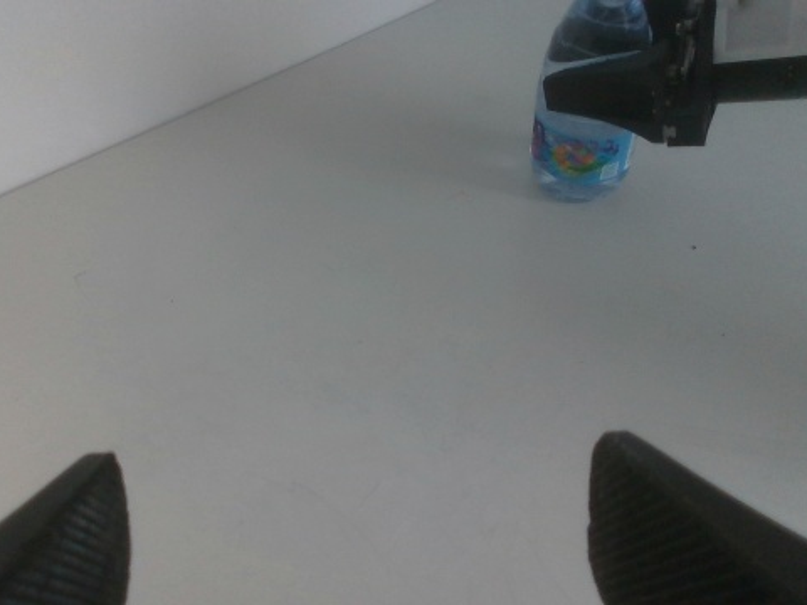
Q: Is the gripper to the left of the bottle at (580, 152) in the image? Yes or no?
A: yes
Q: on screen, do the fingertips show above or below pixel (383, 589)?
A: above
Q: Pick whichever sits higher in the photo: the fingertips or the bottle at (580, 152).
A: the bottle at (580, 152)
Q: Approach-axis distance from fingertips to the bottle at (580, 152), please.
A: 378 millimeters
